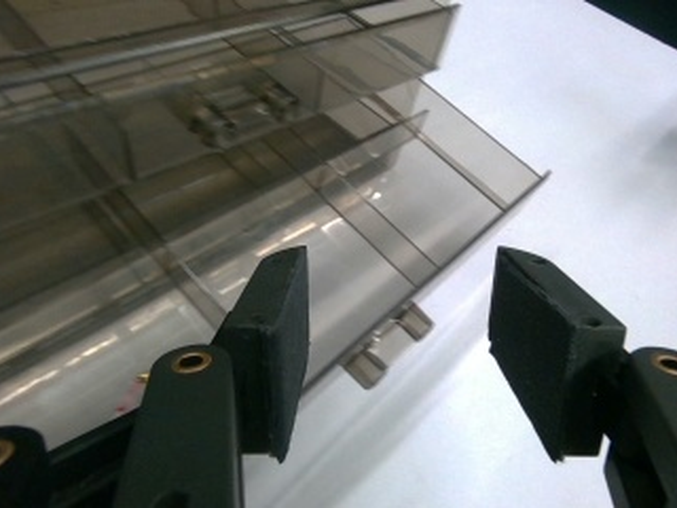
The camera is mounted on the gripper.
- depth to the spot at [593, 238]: 0.275 metres
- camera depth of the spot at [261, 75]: 0.151 metres
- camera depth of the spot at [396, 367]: 0.199 metres
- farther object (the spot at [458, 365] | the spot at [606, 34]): the spot at [606, 34]
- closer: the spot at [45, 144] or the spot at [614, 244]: the spot at [45, 144]
